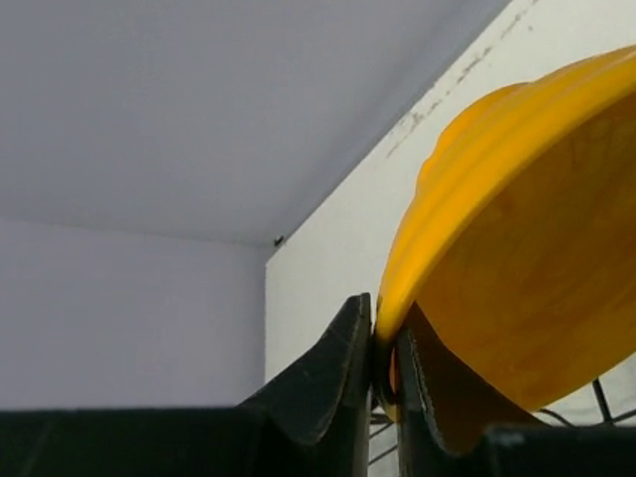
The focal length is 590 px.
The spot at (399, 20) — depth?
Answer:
The depth is 39.4 centimeters.
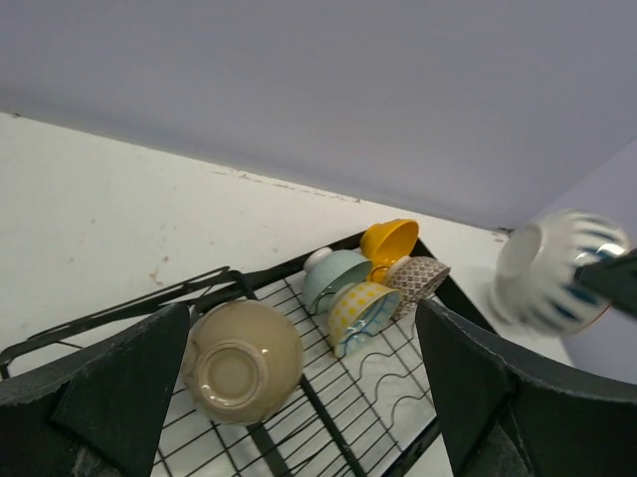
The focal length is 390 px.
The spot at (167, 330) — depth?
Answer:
The depth is 12.6 centimeters.
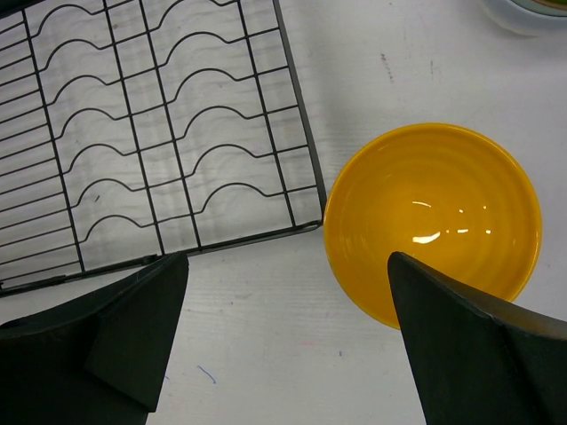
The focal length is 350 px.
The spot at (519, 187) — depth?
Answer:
The depth is 20.3 centimeters.
